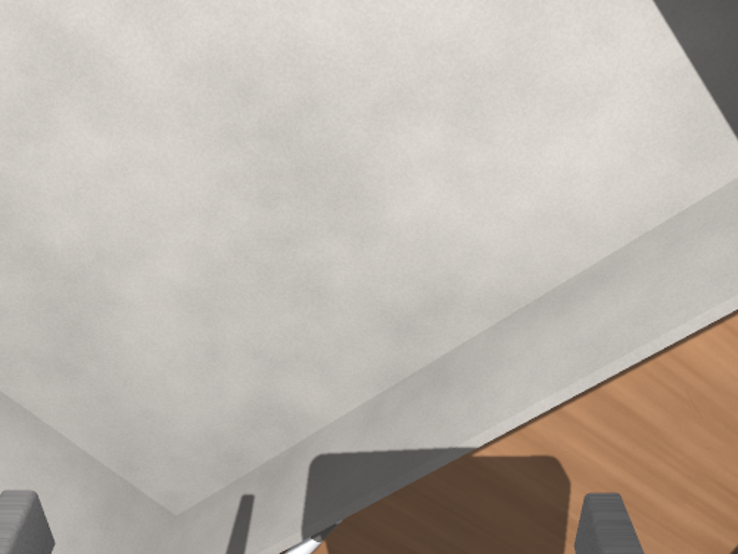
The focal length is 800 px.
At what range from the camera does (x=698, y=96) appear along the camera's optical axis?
0.213m

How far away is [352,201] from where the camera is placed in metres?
0.234

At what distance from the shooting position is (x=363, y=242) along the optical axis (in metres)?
0.242

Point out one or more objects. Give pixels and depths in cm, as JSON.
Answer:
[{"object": "tray", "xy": [305, 204], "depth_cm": 23.6}]

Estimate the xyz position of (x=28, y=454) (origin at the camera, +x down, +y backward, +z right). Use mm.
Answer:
(62, -275, -118)

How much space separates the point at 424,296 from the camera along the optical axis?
9.90 inches

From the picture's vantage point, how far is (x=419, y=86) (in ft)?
0.706

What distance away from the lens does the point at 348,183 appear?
0.231m

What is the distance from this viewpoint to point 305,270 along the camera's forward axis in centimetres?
24.8

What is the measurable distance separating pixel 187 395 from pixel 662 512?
185mm

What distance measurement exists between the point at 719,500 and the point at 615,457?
0.157ft

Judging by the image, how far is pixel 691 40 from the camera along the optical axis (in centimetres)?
20.6

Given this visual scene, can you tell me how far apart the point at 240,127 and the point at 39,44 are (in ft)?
0.182

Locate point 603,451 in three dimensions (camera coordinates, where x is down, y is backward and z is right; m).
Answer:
(0.063, -0.288, 0.085)
